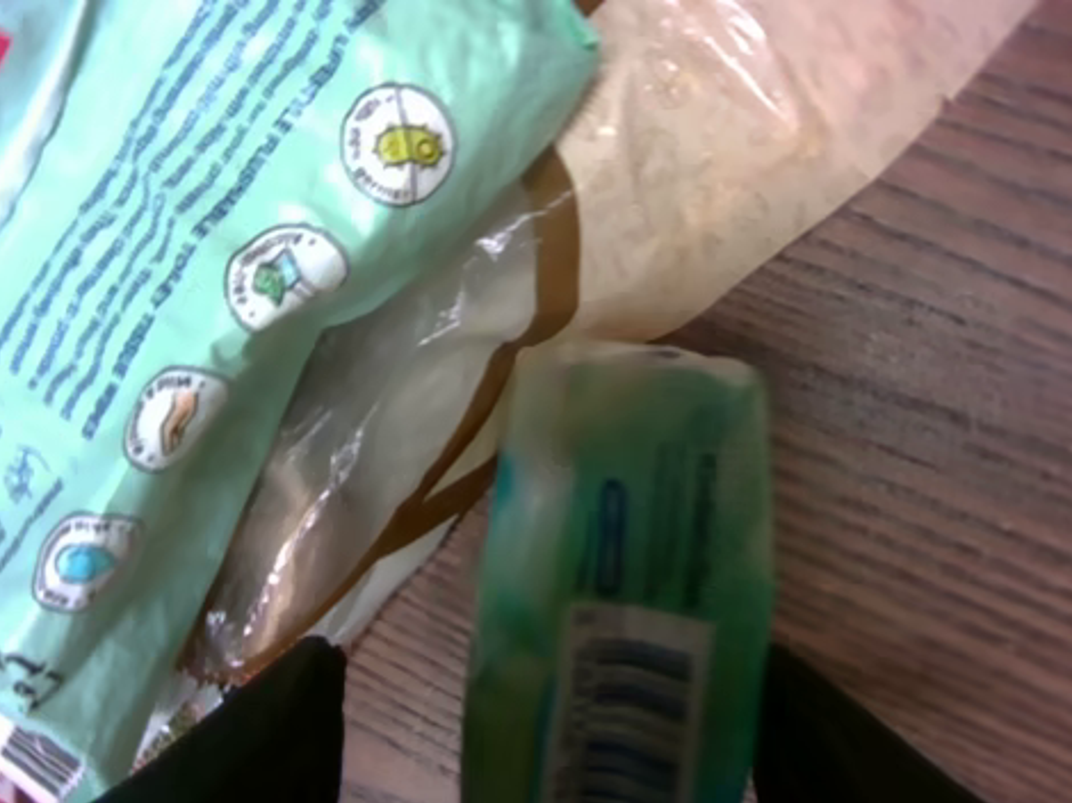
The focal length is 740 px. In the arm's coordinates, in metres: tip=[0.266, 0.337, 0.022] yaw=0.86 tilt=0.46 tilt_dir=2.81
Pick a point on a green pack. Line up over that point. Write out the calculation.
Green pack: pixel (626, 580)
Spot straight below the gripper: (562, 678)
Gap right in the picture ≈ 0.010 m
Gap up in the picture ≈ 0.016 m
Picture right, in the arm's axes = (cos(yaw), sin(yaw)) = (cos(0.86), sin(0.86)) = (0.652, 0.758)
Picture up, in the arm's axes = (-sin(yaw), cos(yaw)) = (-0.758, 0.652)
Move = gap right × picture right + gap up × picture up = 0.010 × (0.652, 0.758) + 0.016 × (-0.758, 0.652) = (-0.006, 0.018) m
New position = tip + move = (0.266, 0.337) + (-0.006, 0.018) = (0.260, 0.355) m
Length of the move = √((-0.006)² + 0.018²) = 0.019 m
Lined up before moving (within 0.02 m)? 0.019 < 0.02, so yes
